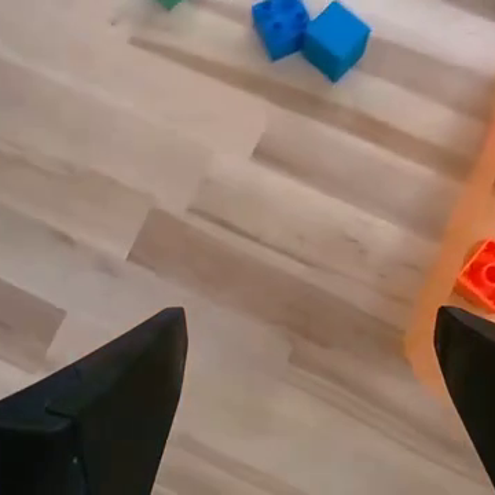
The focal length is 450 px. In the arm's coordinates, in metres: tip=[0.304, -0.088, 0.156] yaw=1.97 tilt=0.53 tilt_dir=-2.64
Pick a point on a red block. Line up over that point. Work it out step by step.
Red block: at (492, 277)
Going straight down, the gripper lands at: (307, 323)
Gap right in the image ≈ 0.107 m
Gap up in the image ≈ 0.028 m
Image right, in the arm's axes = (cos(yaw), sin(yaw)) = (cos(1.97), sin(1.97)) = (-0.389, 0.921)
Image up, in the arm's axes = (-sin(yaw), cos(yaw)) = (-0.921, -0.389)
Move = gap right × image right + gap up × image up = 0.107 × (-0.389, 0.921) + 0.028 × (-0.921, -0.389) = (-0.067, 0.088) m
Target = tip + move = (0.304, -0.088) + (-0.067, 0.088) = (0.237, 0.000) m
Length of the move = √((-0.067)² + 0.088²) = 0.111 m
Lined up to begin with (within 0.02 m)? 0.111 ≥ 0.02, so no
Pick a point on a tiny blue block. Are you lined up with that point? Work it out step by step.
Tiny blue block: at (337, 35)
Going straight down, the gripper lands at: (307, 323)
Gap right in the image ≈ 0.019 m
Gap up in the image ≈ 0.173 m
Image right, in the arm's axes = (cos(yaw), sin(yaw)) = (cos(1.97), sin(1.97)) = (-0.389, 0.921)
Image up, in the arm's axes = (-sin(yaw), cos(yaw)) = (-0.921, -0.389)
Move = gap right × image right + gap up × image up = 0.019 × (-0.389, 0.921) + 0.173 × (-0.921, -0.389) = (-0.167, -0.050) m
Target = tip + move = (0.304, -0.088) + (-0.167, -0.050) = (0.137, -0.138) m
Length of the move = √((-0.167)² + (-0.050)²) = 0.174 m
Lined up (within 0.02 m)? 0.174 ≥ 0.02, so no
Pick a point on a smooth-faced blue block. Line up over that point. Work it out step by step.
Smooth-faced blue block: at (272, 26)
Going straight down, the gripper lands at: (307, 323)
Gap right in the image ≈ -0.021 m
Gap up in the image ≈ 0.186 m
Image right, in the arm's axes = (cos(yaw), sin(yaw)) = (cos(1.97), sin(1.97)) = (-0.389, 0.921)
Image up, in the arm's axes = (-sin(yaw), cos(yaw)) = (-0.921, -0.389)
Move = gap right × image right + gap up × image up = -0.021 × (-0.389, 0.921) + 0.186 × (-0.921, -0.389) = (-0.163, -0.092) m
Target = tip + move = (0.304, -0.088) + (-0.163, -0.092) = (0.141, -0.180) m
Length of the move = √((-0.163)² + (-0.092)²) = 0.187 m
Lined up to begin with (within 0.02 m)? 0.187 ≥ 0.02, so no
